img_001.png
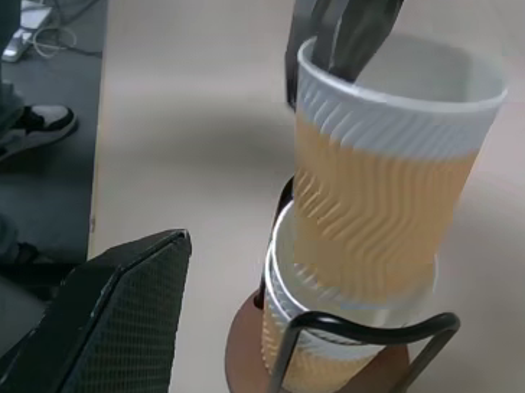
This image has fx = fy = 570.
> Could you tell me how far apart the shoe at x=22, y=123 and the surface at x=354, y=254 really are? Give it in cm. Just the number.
122.5
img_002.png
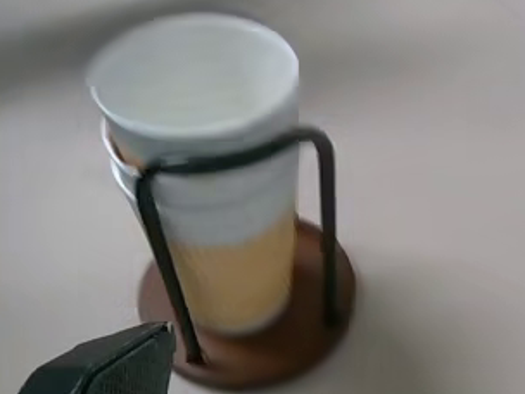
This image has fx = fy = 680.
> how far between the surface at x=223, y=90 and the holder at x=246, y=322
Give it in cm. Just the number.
10.3
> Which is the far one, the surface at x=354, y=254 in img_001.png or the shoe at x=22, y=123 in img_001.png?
shoe at x=22, y=123 in img_001.png
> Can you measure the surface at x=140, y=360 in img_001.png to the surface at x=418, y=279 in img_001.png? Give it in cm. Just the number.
15.8
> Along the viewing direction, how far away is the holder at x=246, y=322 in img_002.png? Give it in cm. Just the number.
29.9
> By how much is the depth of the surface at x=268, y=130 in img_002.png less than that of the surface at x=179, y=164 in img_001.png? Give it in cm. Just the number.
16.6
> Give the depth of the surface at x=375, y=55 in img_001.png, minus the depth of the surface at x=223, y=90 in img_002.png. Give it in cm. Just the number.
-5.6
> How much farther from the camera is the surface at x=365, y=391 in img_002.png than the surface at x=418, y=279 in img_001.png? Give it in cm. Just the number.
7.4
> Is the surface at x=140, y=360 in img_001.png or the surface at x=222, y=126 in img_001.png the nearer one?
surface at x=140, y=360 in img_001.png
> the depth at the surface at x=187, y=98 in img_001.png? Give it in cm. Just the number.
43.7
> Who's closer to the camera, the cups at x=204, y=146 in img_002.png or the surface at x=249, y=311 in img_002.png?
cups at x=204, y=146 in img_002.png
